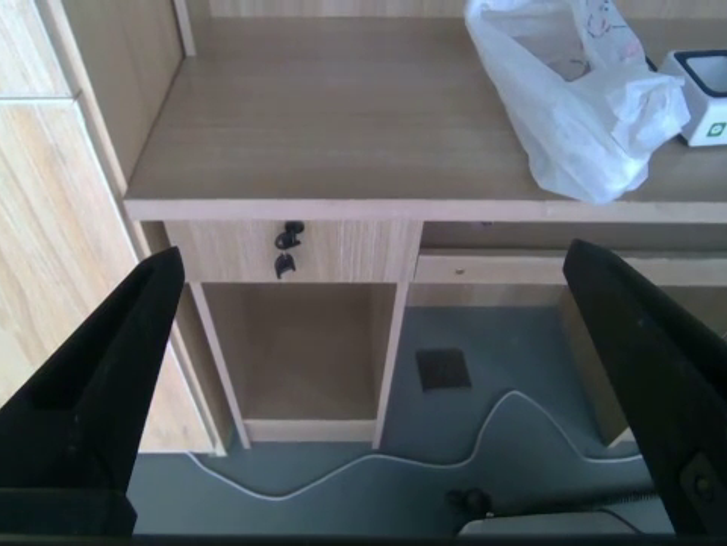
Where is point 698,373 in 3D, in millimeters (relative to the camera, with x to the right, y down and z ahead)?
(57, 17, 87)

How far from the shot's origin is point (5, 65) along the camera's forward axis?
368 mm

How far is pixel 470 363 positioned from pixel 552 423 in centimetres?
20.6

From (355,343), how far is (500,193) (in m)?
0.579

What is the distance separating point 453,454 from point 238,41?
84.7cm

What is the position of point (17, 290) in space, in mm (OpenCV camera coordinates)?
(-406, 20, 548)

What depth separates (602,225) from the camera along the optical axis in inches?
24.32

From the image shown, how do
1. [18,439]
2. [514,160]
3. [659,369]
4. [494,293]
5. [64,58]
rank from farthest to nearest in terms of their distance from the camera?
[494,293] > [514,160] > [64,58] > [659,369] > [18,439]

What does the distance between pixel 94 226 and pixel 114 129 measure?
0.105 meters

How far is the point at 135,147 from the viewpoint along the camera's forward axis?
19.62 inches

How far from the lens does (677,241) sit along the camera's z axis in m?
0.628

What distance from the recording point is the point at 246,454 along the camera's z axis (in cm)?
97.1

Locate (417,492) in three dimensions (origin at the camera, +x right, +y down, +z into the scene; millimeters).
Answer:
(104, 427, 962)

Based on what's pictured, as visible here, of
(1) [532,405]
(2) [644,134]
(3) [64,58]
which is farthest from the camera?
(1) [532,405]

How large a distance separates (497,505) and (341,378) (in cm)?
38.4

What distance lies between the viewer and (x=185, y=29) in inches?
25.39

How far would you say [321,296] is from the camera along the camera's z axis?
1.087 m

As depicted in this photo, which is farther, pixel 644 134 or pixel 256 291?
pixel 256 291

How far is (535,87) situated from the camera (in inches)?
20.37

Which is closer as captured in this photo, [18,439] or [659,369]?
[18,439]

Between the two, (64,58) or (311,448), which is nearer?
(64,58)

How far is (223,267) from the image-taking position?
56.0 centimetres

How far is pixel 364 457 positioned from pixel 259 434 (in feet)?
0.707
